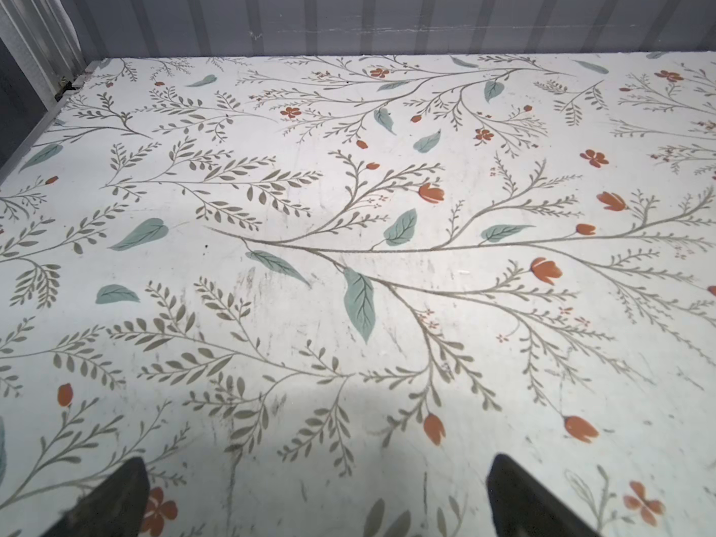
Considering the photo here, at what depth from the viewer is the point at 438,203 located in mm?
215

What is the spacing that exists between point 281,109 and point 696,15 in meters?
0.40

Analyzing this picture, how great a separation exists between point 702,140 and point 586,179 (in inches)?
3.94

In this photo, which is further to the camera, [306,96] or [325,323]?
[306,96]

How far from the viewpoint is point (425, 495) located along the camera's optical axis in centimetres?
12.5

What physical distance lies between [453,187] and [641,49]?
0.32 m

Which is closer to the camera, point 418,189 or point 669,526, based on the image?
point 669,526

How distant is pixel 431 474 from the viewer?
0.13 m

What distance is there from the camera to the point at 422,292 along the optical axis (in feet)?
0.58

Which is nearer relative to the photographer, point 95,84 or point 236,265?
point 236,265

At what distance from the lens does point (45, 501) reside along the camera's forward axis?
109mm

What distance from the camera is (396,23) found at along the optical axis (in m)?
0.34

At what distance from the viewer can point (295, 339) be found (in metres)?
0.15

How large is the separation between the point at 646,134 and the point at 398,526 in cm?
29.3

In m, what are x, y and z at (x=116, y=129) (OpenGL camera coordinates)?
(-0.184, 0.100, -0.241)

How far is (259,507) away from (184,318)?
0.09m

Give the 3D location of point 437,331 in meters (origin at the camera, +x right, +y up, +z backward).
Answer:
(0.036, -0.028, -0.164)

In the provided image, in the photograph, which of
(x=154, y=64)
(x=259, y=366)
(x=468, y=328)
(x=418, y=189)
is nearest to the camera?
(x=259, y=366)

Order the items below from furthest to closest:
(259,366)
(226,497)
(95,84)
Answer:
(95,84) > (259,366) > (226,497)

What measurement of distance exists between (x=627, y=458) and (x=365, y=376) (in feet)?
0.33

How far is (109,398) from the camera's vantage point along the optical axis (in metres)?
0.13

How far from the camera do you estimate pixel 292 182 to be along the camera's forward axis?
21.8 cm

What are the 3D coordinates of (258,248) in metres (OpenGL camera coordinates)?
(-0.056, 0.010, -0.184)
